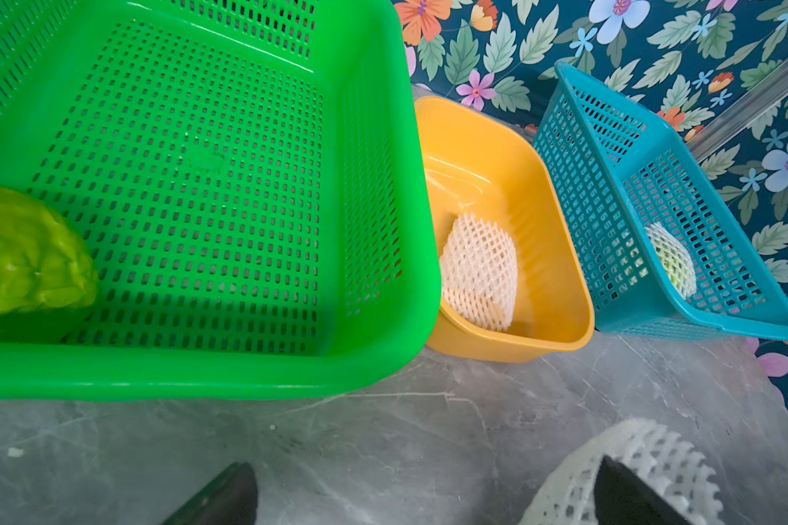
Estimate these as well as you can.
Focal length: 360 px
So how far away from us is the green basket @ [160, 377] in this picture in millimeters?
118 mm
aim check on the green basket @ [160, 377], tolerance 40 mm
No
